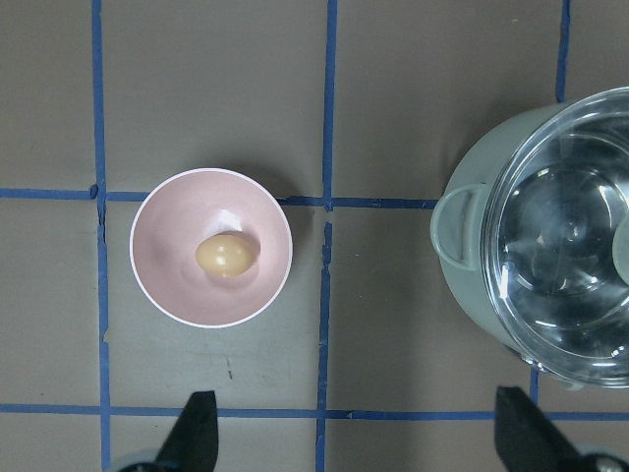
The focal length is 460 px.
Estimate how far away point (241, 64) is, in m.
0.469
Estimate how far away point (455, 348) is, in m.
0.506
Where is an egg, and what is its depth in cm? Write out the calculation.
Location: (226, 255)
Opposite edges: (196, 255), (256, 255)
Apparent size = 256 − 196 = 60 px
Physical size ≈ 5.9 cm
Distance = focal length × physical size ÷ apparent size = 460 × 5.9 ÷ 60 = 45.2 cm
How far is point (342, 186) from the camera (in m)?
0.485
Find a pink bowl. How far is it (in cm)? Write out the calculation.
Location: (200, 204)
Opposite edges: (130, 248), (291, 248)
Apparent size = 291 − 130 = 161 px
Physical size ≈ 14.8 cm
Distance = focal length × physical size ÷ apparent size = 460 × 14.8 ÷ 161 = 42.3 cm
